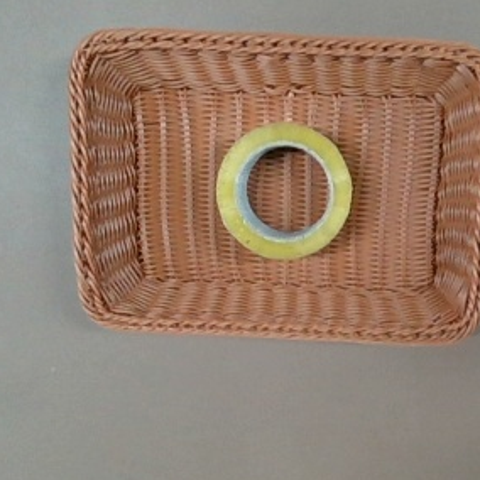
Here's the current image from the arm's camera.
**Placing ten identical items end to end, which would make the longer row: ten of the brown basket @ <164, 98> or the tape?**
the brown basket

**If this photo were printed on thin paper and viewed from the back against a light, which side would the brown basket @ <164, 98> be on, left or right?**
right

